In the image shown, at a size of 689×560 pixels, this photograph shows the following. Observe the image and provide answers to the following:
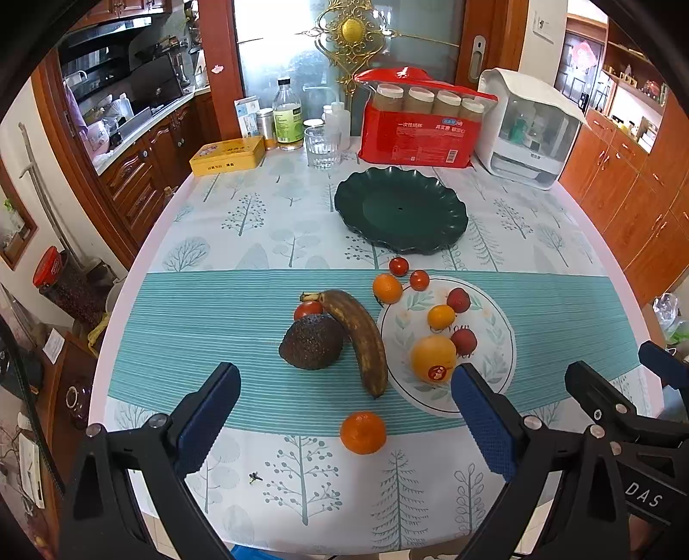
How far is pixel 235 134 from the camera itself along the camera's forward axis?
0.628 m

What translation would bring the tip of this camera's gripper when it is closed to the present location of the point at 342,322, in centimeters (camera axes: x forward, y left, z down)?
(18.3, 0.0, 0.2)

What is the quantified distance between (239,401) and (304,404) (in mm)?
79

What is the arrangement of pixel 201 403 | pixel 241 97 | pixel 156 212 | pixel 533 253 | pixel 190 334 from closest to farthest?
pixel 201 403, pixel 190 334, pixel 533 253, pixel 241 97, pixel 156 212

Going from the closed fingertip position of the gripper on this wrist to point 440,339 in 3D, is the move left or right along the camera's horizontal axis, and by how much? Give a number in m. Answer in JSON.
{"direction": "right", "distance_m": 0.109}

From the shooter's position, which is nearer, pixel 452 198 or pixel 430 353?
pixel 430 353

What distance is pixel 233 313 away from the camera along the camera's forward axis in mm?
346

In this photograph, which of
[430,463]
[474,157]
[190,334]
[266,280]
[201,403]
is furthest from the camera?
[474,157]

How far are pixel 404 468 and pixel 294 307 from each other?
24.6cm

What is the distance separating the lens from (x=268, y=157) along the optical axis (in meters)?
0.602

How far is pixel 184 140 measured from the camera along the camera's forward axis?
1471mm

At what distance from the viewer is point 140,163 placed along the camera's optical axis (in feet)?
3.481

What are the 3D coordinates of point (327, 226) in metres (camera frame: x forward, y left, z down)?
(0.442, 0.027, -0.111)

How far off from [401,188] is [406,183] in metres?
0.019

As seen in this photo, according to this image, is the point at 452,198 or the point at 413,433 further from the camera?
the point at 452,198

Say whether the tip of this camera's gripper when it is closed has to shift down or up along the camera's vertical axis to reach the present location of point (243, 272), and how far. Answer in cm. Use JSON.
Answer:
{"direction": "up", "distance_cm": 6.5}

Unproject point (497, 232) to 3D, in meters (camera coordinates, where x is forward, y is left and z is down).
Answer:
(0.447, -0.302, -0.116)

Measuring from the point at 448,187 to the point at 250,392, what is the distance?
0.550 metres

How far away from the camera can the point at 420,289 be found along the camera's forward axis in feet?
1.180

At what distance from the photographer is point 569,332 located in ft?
1.059

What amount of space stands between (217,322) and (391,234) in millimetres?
302

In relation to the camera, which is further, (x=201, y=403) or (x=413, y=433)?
(x=413, y=433)

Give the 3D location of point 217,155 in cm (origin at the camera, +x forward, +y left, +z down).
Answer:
(53.4, 30.7, -33.4)

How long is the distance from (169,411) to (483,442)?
0.345m

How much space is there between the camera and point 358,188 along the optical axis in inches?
19.28

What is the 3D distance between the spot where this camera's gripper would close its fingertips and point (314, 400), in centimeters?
18.0

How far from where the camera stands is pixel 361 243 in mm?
420
